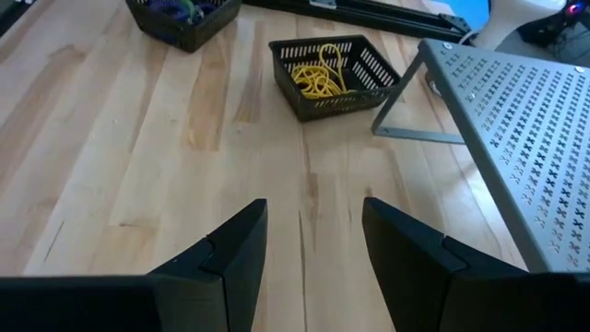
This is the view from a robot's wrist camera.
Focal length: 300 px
<question>Suppose a toy car drives from the grey perforated stand at (x=517, y=97) straight to the photo's left side. Does it have to cross the middle of the photo?</question>
<answer>yes</answer>
<question>A hand reaching in from which edge of the photo is less likely to knock the grey perforated stand at (x=517, y=97), left or right?</question>
<answer>left</answer>
